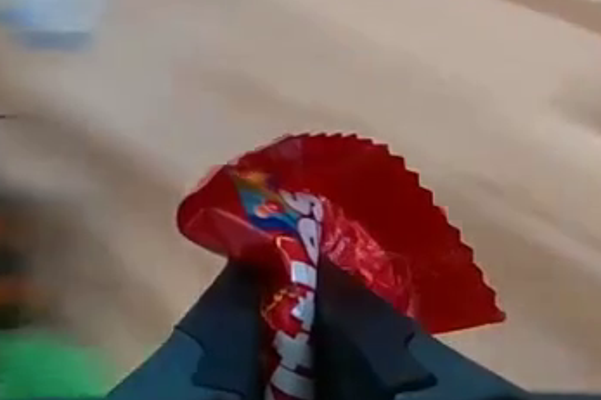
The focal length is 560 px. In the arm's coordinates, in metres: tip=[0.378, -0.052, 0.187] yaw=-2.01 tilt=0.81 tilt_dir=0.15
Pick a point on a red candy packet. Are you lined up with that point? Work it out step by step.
Red candy packet: pixel (264, 193)
Where the gripper would land if lowered straight down: (460, 322)
Offset right in the picture ~ 0.001 m
Offset up in the picture ~ 0.015 m
Picture right, in the arm's axes = (cos(yaw), sin(yaw)) = (cos(-2.01), sin(-2.01)) = (-0.425, -0.905)
Picture up, in the arm's axes = (-sin(yaw), cos(yaw)) = (0.905, -0.425)
Move = offset right * picture right + offset up * picture up = 0.001 * (-0.425, -0.905) + 0.015 * (0.905, -0.425) = (0.013, -0.007) m
New position = tip + move = (0.378, -0.052) + (0.013, -0.007) = (0.391, -0.059) m
Length of the move = sqrt(0.013**2 + (-0.007)**2) = 0.015 m
Lined up (within 0.02 m)? 0.015 < 0.02, so yes
